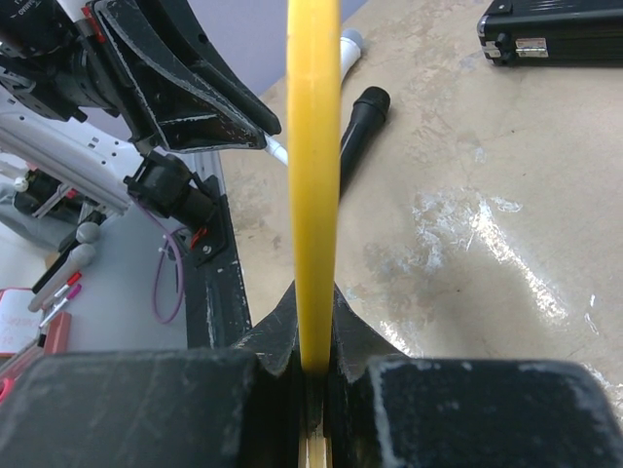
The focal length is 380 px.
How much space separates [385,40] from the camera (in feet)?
2.079

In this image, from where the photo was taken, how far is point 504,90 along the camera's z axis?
0.444 meters

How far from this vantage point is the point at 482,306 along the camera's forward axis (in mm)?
343

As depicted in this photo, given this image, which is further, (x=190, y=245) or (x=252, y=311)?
(x=190, y=245)

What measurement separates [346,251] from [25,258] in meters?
2.874

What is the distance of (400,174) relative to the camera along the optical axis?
1.557 ft

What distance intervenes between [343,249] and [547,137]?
0.813 feet

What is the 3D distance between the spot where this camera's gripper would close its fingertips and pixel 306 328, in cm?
7.0

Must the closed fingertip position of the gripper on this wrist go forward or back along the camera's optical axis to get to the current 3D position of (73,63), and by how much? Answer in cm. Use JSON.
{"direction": "forward", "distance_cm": 10.7}

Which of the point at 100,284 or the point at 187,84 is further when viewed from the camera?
the point at 100,284

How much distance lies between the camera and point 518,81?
439 mm

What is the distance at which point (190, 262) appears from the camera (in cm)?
63.8

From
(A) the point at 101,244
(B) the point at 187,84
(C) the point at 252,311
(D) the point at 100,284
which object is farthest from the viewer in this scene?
(A) the point at 101,244

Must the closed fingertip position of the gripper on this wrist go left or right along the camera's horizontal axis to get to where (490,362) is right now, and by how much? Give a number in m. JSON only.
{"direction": "right", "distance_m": 0.016}

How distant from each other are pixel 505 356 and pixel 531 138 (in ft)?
1.409

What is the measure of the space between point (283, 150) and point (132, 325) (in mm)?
531

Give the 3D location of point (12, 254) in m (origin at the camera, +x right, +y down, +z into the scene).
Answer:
(-2.009, 0.097, 2.474)

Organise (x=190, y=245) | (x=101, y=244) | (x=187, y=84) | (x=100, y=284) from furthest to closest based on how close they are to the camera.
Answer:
(x=101, y=244), (x=100, y=284), (x=190, y=245), (x=187, y=84)

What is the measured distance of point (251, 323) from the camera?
499mm

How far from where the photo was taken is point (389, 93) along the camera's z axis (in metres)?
0.561

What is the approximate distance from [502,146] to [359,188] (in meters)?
0.176

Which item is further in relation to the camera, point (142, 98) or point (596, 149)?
point (596, 149)

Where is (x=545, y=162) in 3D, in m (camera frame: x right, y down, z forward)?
(0.222, -0.076, 0.373)

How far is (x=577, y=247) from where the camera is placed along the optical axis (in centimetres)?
32.1

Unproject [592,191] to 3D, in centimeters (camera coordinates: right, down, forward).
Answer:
(24.2, -4.3, 33.5)

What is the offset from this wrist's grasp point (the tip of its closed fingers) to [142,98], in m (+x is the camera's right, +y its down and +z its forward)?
(-0.115, -0.111, 0.100)

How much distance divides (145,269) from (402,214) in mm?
512
